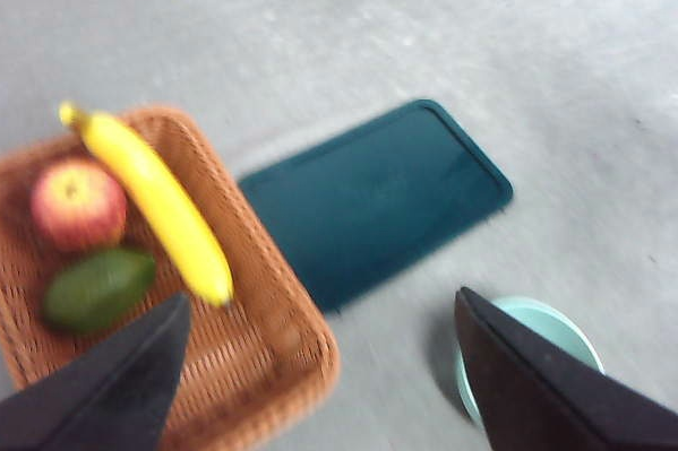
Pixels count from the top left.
What forward distance along the tool axis separates the fingertips from the bowl @ (541, 322) (cm)? Just the number. Answer: 28.3
lateral delta fingertips to the bowl @ (541, 322)
Answer in cm. Just the number. Use signs: + is right. Answer: +19.3
Vertically, in the tool's frame, how far is it from the tool tip's line to the bowl @ (541, 322) (cm)? Just the number. Use signs: + is down. Answer: +20.9
